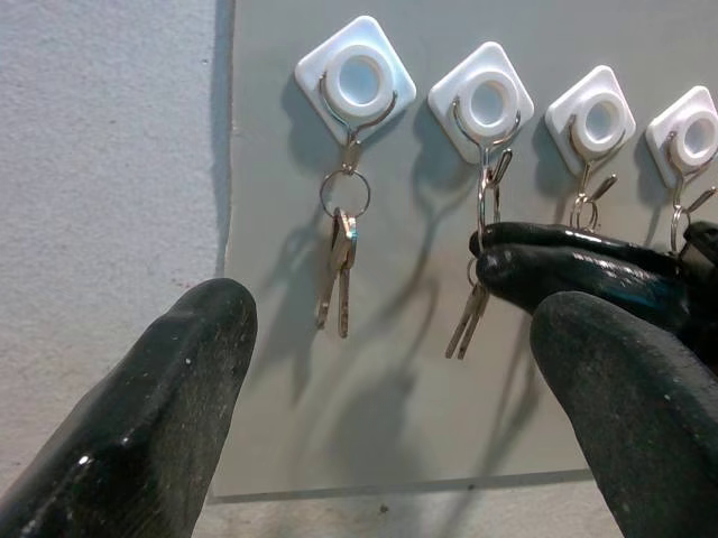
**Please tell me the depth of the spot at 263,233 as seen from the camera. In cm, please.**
19.9 cm

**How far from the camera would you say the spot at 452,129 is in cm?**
20.4 cm

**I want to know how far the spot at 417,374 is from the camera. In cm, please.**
23.2 cm

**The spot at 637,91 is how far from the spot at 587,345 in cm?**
20.3 cm

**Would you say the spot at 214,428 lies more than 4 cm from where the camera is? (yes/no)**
yes

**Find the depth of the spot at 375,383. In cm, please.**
22.7 cm

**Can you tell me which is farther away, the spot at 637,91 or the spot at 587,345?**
the spot at 637,91

